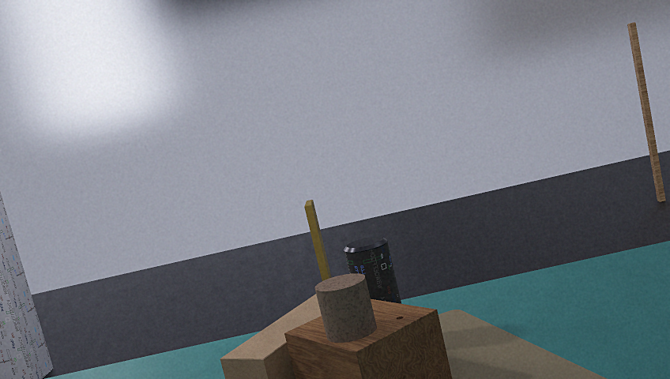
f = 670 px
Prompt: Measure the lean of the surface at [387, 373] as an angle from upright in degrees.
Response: 0

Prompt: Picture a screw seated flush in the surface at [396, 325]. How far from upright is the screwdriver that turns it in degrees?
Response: 1

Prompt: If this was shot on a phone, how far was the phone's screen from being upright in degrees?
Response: 7

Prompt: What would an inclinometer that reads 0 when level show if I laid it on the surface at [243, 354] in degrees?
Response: 0

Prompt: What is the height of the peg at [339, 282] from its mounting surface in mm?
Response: 52

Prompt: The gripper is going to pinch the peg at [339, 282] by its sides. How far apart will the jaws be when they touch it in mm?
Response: 51

